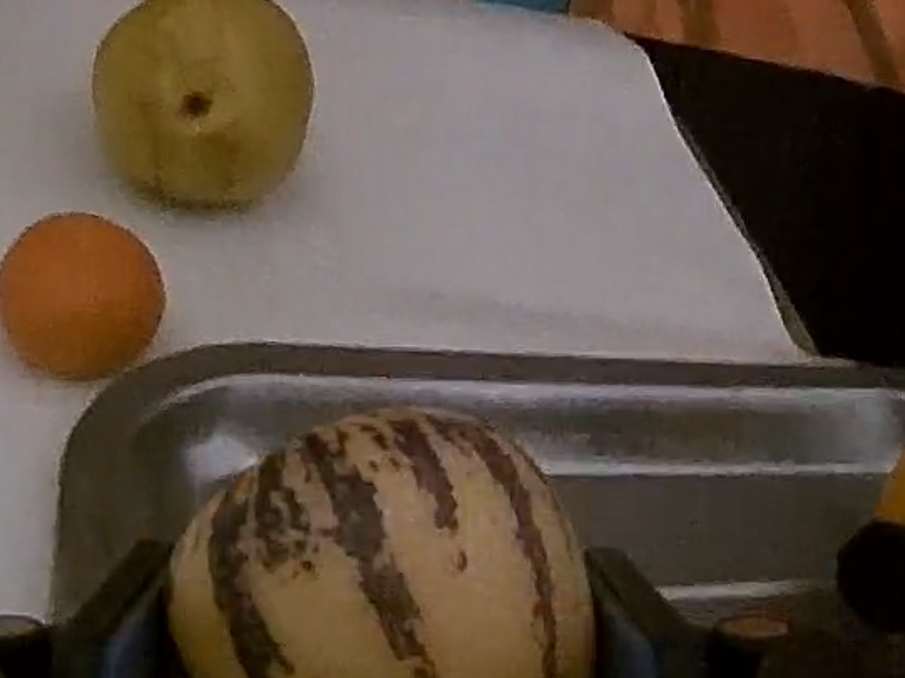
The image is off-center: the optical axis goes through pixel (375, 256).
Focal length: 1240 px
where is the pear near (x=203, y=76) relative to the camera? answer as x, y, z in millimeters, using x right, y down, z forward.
(-39, -44, 275)
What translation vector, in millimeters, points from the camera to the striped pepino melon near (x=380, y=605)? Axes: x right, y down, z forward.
(0, 32, 116)
